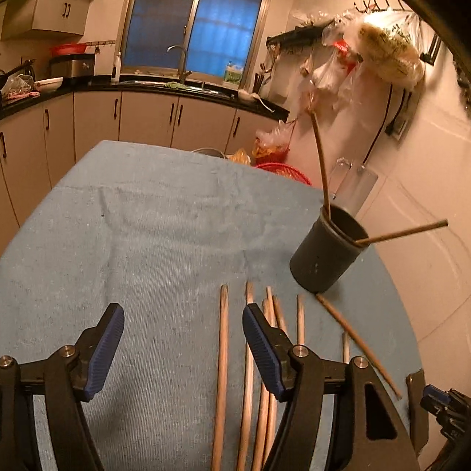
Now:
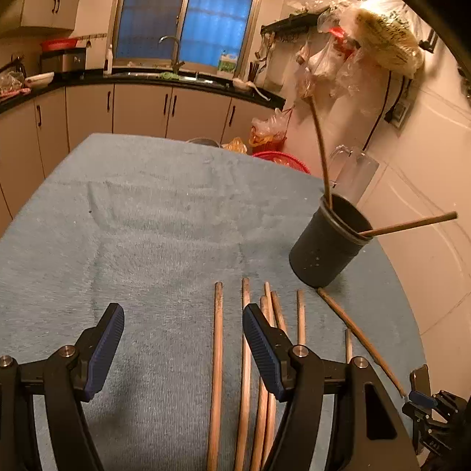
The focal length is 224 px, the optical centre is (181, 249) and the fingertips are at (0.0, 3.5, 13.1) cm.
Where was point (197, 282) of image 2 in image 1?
[204, 284]
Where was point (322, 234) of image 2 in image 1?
[321, 243]
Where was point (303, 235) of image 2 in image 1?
[303, 243]
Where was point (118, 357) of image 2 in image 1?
[130, 352]
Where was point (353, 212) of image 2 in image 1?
[352, 222]
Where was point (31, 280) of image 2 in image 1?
[44, 277]
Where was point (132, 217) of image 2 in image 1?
[142, 222]
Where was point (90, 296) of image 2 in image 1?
[104, 294]
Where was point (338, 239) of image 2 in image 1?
[336, 247]
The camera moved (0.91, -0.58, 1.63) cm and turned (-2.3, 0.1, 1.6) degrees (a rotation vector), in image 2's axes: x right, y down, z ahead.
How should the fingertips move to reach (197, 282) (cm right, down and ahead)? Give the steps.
Match in image 1: (204, 284)
Lens distortion: small
Corrected for the turn = (204, 284) rotated by (2.3, -0.1, -1.6) degrees = (204, 274)
Parallax in y = 274 - 282 = -8 px, too small to triangulate
Depth ≈ 23.0 cm
Right of the camera = (x - centre x) * depth / focal length = (197 - 181) * 23.0 / 224 = 1.6 cm
Down from the camera = (y - centre y) * depth / focal length = (282 - 249) * 23.0 / 224 = 3.4 cm
From the fingertips = (right, down, depth) - fingertips = (1.6, 3.4, 23.0) - (0.0, 3.5, 13.1) = (1.6, -0.1, 9.9) cm
Between the fingers? no
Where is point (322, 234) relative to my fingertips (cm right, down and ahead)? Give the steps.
Match in image 1: (321, 243)
Lens distortion: too large to triangulate
Depth ≈ 21.5 cm
Right of the camera ≈ 15.7 cm
Down from the camera ≈ -1.7 cm
From the fingertips = (right, down, depth) - fingertips = (15.7, -1.7, 21.5) - (0.0, 3.5, 13.1) = (15.7, -5.2, 8.4) cm
Between the fingers? no
